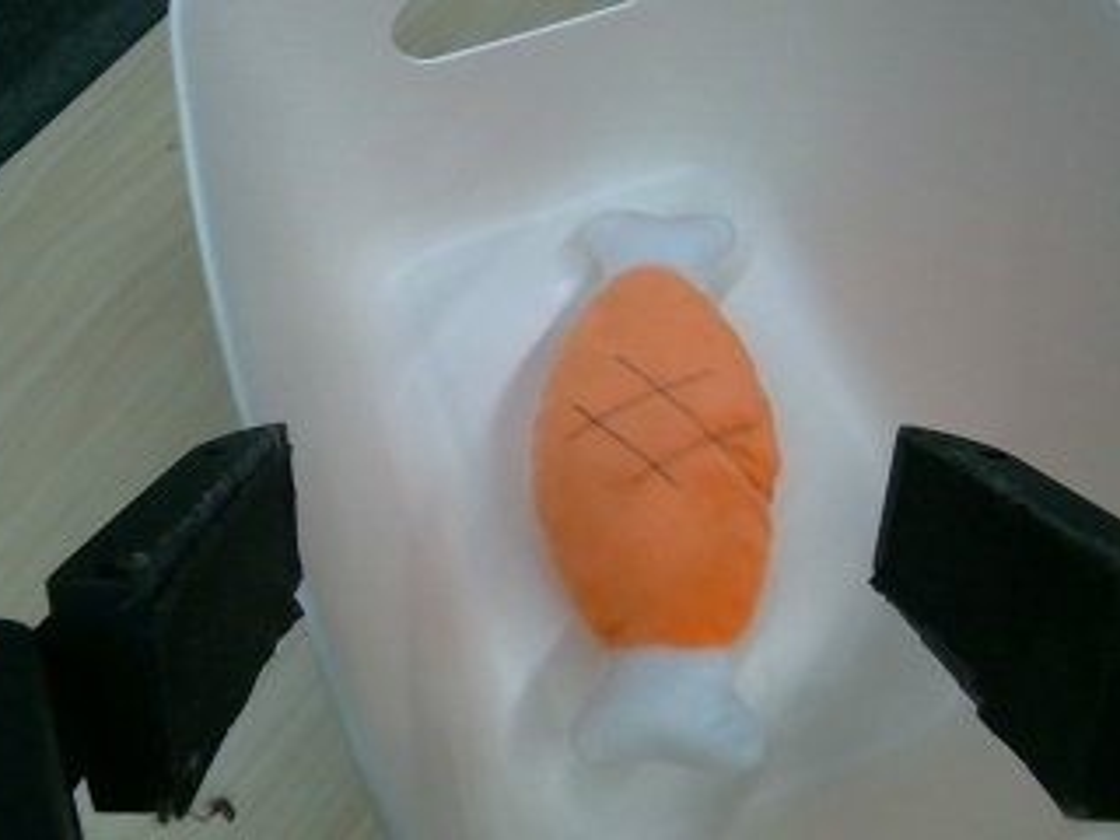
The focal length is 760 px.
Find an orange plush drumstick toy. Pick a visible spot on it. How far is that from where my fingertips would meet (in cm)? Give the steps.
Where the fingertips would meet: pixel (586, 470), depth ≈ 11.4 cm
Orange plush drumstick toy: pixel (652, 432), depth ≈ 22.1 cm
Forward = object depth − fingertip depth = 22.1 − 11.4 = 10.7 cm
Right of the fingertips ≈ 2.8 cm
Down from the fingertips ≈ -0.4 cm
Total distance = √(forward² + right² + down²) = √(10.7² + 2.8² + (-0.4)²) = 11.1 cm
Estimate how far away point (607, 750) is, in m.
0.206
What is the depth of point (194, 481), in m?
0.080
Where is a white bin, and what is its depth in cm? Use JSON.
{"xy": [978, 166], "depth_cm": 21.3}
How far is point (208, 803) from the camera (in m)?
0.246
